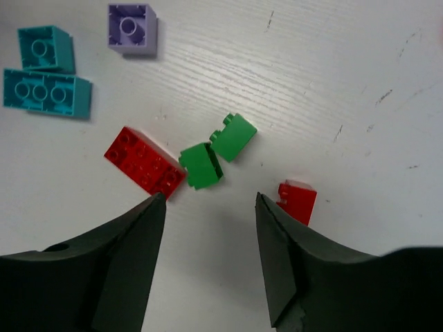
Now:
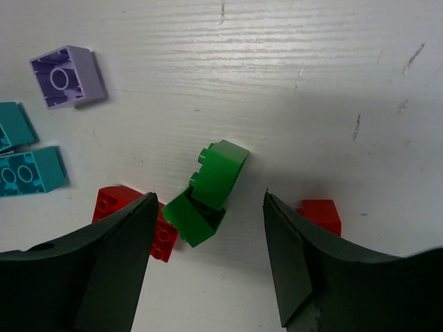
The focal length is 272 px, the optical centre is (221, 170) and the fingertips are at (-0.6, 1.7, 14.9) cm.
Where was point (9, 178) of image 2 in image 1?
[39, 94]
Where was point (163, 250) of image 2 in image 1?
[165, 190]
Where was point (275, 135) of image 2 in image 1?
[279, 124]
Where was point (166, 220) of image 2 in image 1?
[179, 164]
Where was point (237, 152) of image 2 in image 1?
[247, 128]
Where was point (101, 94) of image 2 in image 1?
[154, 51]
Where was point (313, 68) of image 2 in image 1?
[319, 83]
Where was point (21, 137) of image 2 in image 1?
[65, 63]
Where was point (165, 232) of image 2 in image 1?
[172, 175]
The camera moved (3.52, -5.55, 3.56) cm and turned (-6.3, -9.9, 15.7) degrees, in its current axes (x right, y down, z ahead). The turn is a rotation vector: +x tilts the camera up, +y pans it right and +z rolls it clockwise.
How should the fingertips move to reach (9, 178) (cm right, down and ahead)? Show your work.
In image 1: (39, 94)
Lens distortion: small
With the camera's turn undone = (39, 94) rotated by (6.3, 9.9, -15.7) degrees = (80, 113)
Parallax in x = 80 - 9 = 71 px
Pixels from centre = 80 - 221 = -141 px
Depth = (focal length * move right - pixels from centre * move ahead) / parallax = (272 * 3.52 - (-141) * 3.56) / 71 = (957.44 - (-501.96)) / 71 = 1459.4 / 71 = 20.6 cm
Right of the camera: about -16.3 cm
Down from the camera: about 0.6 cm
Offset = (right, down, depth) - fingertips = (-16.3, 0.6, 20.6) - (-0.6, 1.7, 14.9) = (-15.7, -1.1, 5.7) cm
Between the fingers? no
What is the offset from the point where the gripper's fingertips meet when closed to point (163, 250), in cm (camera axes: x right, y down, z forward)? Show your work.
In image 1: (165, 190)
Lens distortion: small
With the camera's turn undone = (165, 190) rotated by (6.3, 9.9, -15.7) degrees = (216, 168)
Parallax in y = 168 - 250 = -82 px
Pixels from centre = 168 - 170 = -2 px
Depth = (focal length * move down - pixels from centre * move ahead) / parallax = (272 * (-5.55) - (-2) * 3.56) / (-82) = (-1509.6 - (-7.12)) / (-82) = -1502.48 / (-82) = 18.3 cm
Right of the camera = (x - centre x) * depth / focal length = (163 - 221) * 18.3 / 272 = -3.9 cm
Down from the camera = (y - centre y) * depth / focal length = (250 - 170) * 18.3 / 272 = 5.4 cm
Offset = (right, down, depth) - fingertips = (-3.9, 5.4, 18.3) - (-0.6, 1.7, 14.9) = (-3.3, 3.7, 3.4) cm
Between the fingers? no
